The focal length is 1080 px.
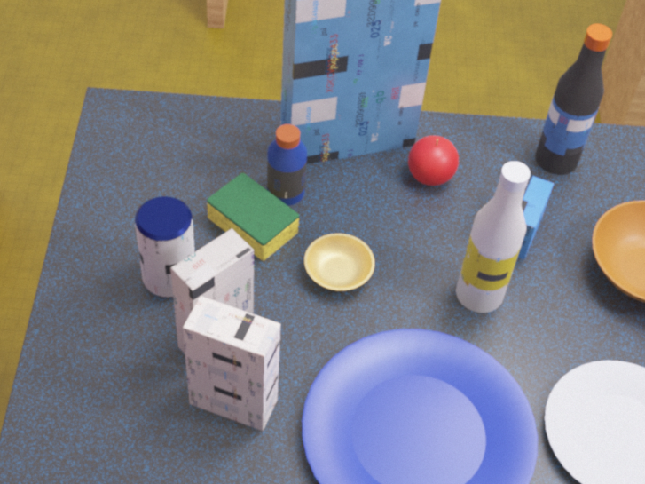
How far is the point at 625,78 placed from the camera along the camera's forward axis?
243.8cm

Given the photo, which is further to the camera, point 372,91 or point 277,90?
point 277,90

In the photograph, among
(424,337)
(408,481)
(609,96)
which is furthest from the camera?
(609,96)

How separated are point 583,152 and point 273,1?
148.6 centimetres

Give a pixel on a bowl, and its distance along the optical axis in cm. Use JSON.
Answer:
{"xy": [339, 262], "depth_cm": 137.0}

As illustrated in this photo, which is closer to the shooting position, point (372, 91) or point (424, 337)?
point (424, 337)

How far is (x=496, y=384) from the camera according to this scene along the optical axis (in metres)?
1.26

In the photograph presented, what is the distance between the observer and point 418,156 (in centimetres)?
142.4

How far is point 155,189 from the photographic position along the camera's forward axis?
1.43 metres

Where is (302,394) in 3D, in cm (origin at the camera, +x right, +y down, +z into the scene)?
(-2.3, 17.8, 125.7)

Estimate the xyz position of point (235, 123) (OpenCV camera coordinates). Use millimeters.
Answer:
(-122, -165, 1511)

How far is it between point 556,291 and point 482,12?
1.62 meters

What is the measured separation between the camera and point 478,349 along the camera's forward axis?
1287mm

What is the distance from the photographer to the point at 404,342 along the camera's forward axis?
1291mm

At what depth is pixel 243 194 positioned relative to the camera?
1.39 m

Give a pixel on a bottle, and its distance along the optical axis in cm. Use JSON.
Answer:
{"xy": [287, 165], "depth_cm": 136.4}

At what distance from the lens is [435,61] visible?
8.919 ft

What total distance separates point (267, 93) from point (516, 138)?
3.892 ft

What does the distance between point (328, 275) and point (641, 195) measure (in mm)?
453
